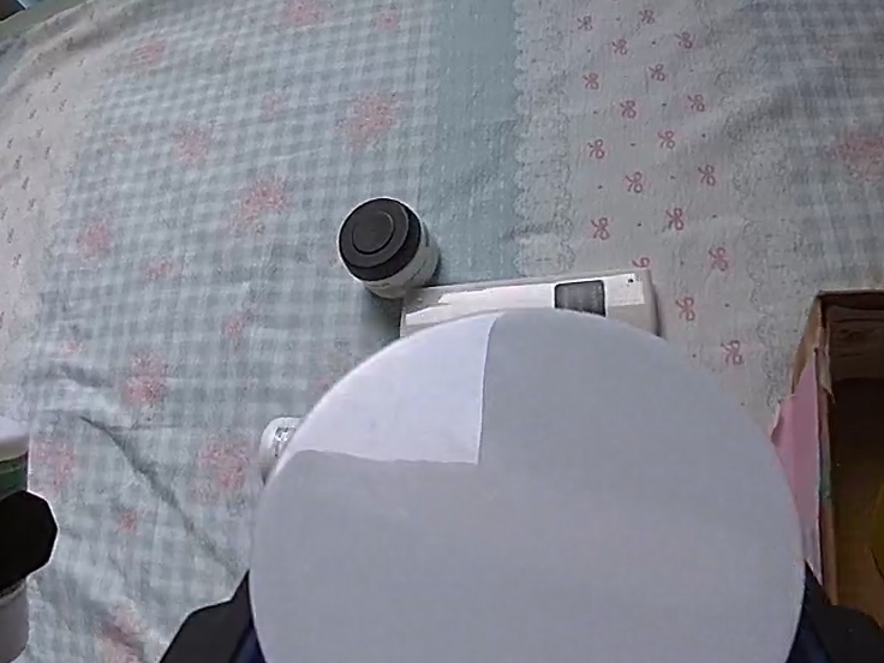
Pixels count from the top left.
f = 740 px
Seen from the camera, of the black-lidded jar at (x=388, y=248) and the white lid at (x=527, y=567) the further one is the black-lidded jar.
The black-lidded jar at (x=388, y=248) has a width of 0.053 m.
